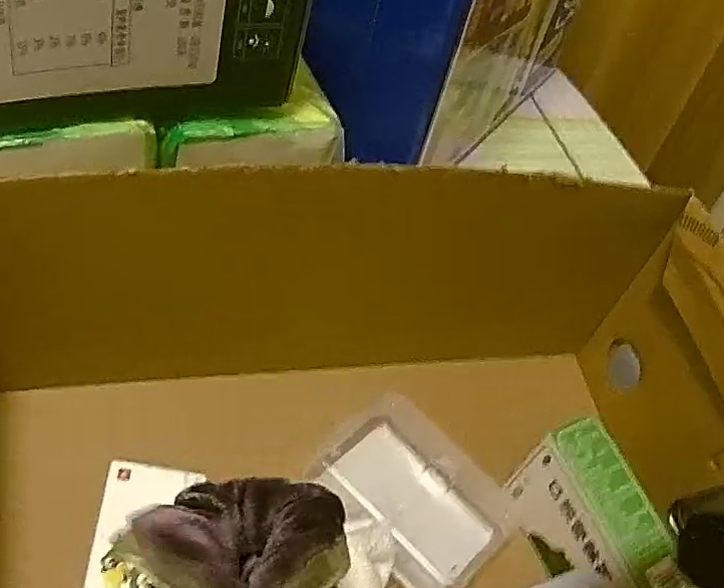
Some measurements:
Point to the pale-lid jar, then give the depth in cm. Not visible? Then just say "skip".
skip
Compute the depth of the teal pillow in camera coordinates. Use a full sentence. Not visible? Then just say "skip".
skip
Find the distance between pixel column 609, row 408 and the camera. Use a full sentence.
The depth of pixel column 609, row 408 is 38.5cm.
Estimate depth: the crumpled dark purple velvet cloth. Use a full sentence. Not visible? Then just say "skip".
The crumpled dark purple velvet cloth has a depth from the camera of 13.9cm.
